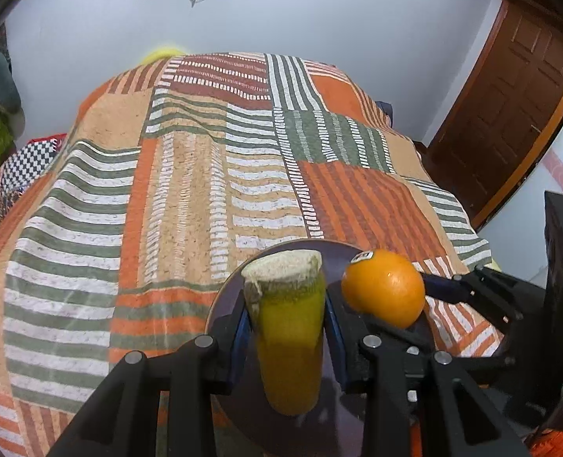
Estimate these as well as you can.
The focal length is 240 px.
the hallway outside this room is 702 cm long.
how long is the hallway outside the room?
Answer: the hallway is 702 cm long.
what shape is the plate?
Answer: it's round
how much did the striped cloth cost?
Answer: can't tell from the photo
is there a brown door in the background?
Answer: yes, there is
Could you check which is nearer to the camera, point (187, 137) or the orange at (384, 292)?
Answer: orange at (384, 292)
